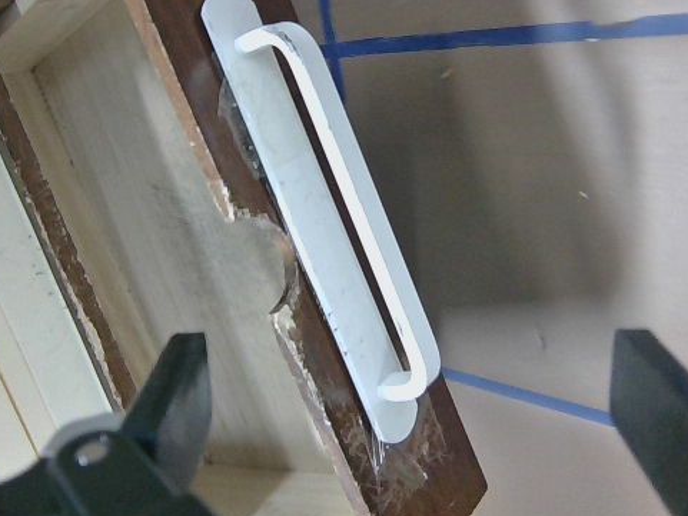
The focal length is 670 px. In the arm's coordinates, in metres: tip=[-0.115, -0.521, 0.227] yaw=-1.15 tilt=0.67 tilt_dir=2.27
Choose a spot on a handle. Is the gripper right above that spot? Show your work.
Handle: pixel (349, 252)
Going straight down, the gripper lands at: (676, 116)
Error right in the picture ≈ -0.078 m
Error up in the picture ≈ -0.033 m
Picture right, in the arm's axes = (cos(yaw), sin(yaw)) = (cos(-1.15), sin(-1.15)) = (0.408, -0.913)
Picture up, in the arm's axes = (-sin(yaw), cos(yaw)) = (0.913, 0.408)
Move = error right × picture right + error up × picture up = -0.078 × (0.408, -0.913) + (-0.033) × (0.913, 0.408) = (-0.062, 0.058) m
Target = tip + move = (-0.115, -0.521) + (-0.062, 0.058) = (-0.177, -0.463) m
Length of the move = √((-0.062)² + 0.058²) = 0.085 m
Lined up (within 0.02 m)? 0.085 ≥ 0.02, so no
